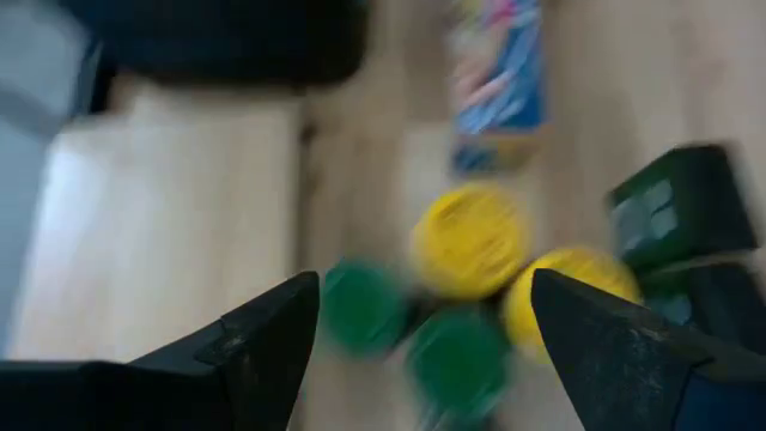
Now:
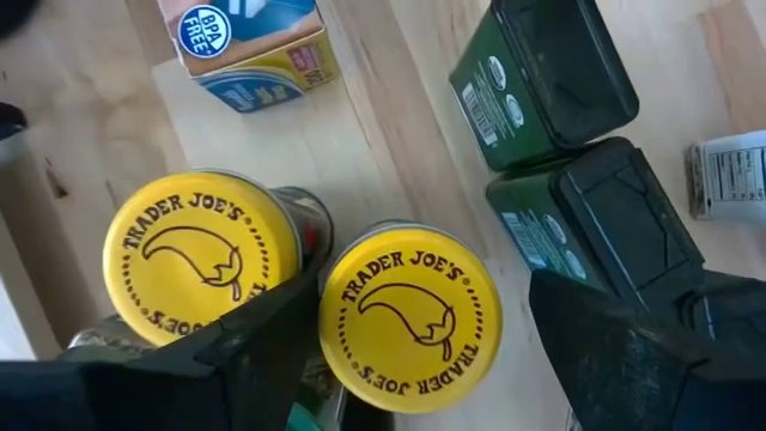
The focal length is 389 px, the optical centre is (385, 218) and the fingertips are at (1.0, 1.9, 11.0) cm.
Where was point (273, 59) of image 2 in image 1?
[504, 146]
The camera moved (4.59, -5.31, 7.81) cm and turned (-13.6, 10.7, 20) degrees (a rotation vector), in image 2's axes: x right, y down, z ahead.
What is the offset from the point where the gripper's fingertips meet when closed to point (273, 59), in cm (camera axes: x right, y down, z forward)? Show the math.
Same point in image 1: (504, 146)
Lens distortion: small
With the camera's turn undone = (504, 146) rotated by (13.6, -10.7, -20) degrees = (386, 23)
Disparity in x = 386 - 273 = 113 px
Pixels from centre = 386 - 385 = 1 px
Depth = (focal length × move right - pixels from centre × move ahead) / disparity = (389 × 4.59 - 1 × 7.81) / 113 = (1785.51 - 7.81) / 113 = 1777.7 / 113 = 15.7 cm
Right of the camera = (x - centre x) × depth / focal length = (273 - 385) × 15.7 / 389 = -4.5 cm
Down from the camera = (y - centre y) × depth / focal length = (59 - 218) × 15.7 / 389 = -6.4 cm
Offset = (right, down, depth) - fingertips = (-4.5, -6.4, 15.7) - (1.0, 1.9, 11.0) = (-5.5, -8.3, 4.7) cm
Would closing now pinch that exact spot? no
